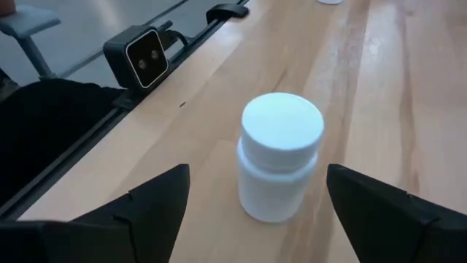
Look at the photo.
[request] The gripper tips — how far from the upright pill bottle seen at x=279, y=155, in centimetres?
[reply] The upright pill bottle seen at x=279, y=155 is 1.8 cm away.
